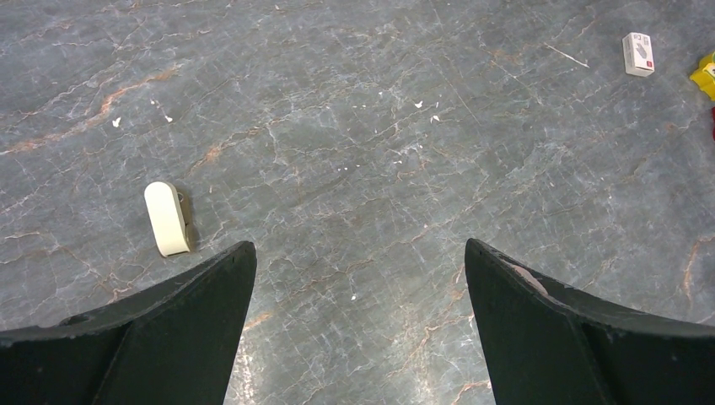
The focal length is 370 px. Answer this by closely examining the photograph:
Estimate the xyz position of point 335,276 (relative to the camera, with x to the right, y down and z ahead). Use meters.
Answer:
(-0.028, 0.071, 0.357)

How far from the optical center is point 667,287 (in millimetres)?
424

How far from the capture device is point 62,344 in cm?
5.4

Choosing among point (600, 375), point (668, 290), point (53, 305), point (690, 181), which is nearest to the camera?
point (600, 375)

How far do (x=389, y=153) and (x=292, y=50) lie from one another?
0.16 meters

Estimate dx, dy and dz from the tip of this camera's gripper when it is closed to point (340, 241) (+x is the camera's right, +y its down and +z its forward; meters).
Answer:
(-0.021, 0.020, 0.217)

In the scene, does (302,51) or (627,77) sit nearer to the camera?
(302,51)

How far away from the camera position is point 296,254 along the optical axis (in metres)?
0.35

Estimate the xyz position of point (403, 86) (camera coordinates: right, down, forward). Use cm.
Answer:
(4.7, -13.6, 42.2)

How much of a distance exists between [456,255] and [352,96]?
0.21 m

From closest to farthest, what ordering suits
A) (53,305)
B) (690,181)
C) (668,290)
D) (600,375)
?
(600,375)
(53,305)
(668,290)
(690,181)

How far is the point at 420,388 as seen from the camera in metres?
0.35

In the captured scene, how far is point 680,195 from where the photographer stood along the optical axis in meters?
0.46

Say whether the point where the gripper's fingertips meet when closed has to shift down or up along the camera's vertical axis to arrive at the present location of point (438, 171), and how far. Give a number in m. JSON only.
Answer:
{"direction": "up", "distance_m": 0.054}

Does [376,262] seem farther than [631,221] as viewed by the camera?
No

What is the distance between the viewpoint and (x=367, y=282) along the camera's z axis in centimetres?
36.2

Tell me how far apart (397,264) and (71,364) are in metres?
0.33

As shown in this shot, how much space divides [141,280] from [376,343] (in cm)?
22.3

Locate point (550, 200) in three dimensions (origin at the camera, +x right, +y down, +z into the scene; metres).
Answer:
(0.218, -0.004, 0.422)

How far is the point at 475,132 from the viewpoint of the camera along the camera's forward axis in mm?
426

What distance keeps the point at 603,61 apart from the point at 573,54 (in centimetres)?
4.6

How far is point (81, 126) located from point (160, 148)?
0.247 ft

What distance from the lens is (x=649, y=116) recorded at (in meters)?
0.48

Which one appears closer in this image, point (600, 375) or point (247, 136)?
point (600, 375)

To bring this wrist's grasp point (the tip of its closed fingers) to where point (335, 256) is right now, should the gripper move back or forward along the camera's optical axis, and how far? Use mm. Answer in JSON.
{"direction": "forward", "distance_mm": 213}

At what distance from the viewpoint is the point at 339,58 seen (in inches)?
16.37

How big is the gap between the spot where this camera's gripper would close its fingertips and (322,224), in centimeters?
22.1
